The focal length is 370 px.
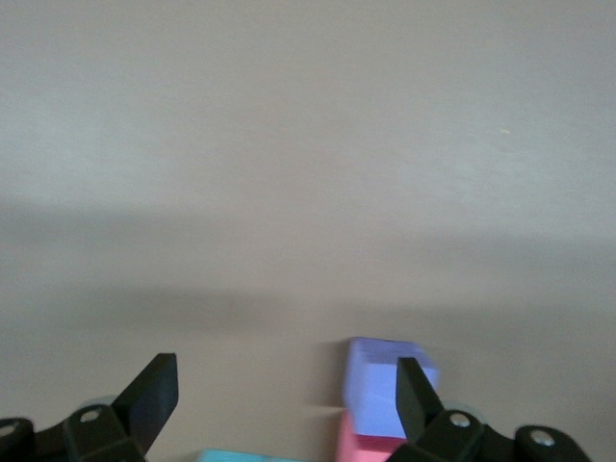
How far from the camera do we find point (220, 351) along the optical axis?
0.34 meters

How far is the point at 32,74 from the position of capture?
1.017 ft

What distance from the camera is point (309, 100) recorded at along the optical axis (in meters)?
0.32

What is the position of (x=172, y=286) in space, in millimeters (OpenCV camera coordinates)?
(-124, 46, 334)

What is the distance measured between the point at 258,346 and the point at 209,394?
0.07 m

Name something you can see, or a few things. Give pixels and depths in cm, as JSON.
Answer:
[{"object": "blue-violet block", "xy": [379, 382], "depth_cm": 29.3}]

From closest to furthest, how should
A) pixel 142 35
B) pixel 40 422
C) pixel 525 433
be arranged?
1. pixel 525 433
2. pixel 142 35
3. pixel 40 422

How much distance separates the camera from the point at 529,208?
13.27 inches

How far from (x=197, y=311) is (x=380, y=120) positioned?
0.770ft

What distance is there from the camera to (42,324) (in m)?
0.33

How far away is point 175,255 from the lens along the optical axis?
33.1 centimetres

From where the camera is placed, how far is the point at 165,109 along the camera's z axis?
0.32 meters

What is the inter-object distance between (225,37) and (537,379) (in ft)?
1.39

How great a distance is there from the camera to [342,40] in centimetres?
31.6

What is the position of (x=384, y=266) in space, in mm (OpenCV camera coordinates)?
(67, 28, 339)

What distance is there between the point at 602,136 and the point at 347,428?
347mm

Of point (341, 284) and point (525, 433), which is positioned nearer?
point (525, 433)
